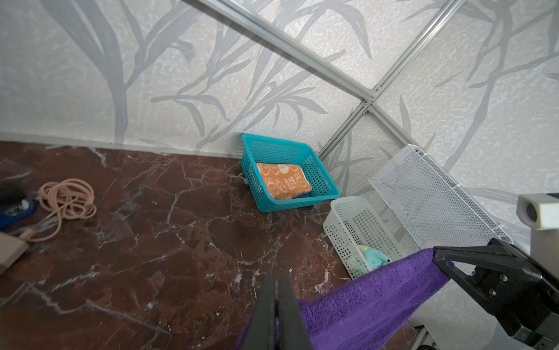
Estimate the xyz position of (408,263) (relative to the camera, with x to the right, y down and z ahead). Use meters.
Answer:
(0.141, 0.090, 0.212)

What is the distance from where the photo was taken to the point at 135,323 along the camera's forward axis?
0.326 m

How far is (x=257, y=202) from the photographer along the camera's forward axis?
0.616 metres

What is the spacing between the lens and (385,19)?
23.54 inches

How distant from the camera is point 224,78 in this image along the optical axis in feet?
1.728

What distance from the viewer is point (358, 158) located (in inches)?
34.87

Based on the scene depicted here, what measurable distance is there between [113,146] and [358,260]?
0.746 meters

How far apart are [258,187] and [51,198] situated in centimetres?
41.9

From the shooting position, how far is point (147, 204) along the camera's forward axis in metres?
0.451

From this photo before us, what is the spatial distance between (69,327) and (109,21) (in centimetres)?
47.5

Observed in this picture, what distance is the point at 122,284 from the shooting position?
1.137 ft

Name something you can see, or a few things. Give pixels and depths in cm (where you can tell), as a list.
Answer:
- white basket (348, 224)
- pale yellow-and-teal towel (373, 257): 65.8 cm

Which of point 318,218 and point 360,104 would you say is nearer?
point 318,218

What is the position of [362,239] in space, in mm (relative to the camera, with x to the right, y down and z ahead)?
(344, 251, 803)

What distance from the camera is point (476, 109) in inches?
23.86

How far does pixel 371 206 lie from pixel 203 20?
0.794 meters

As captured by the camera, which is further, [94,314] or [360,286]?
[94,314]
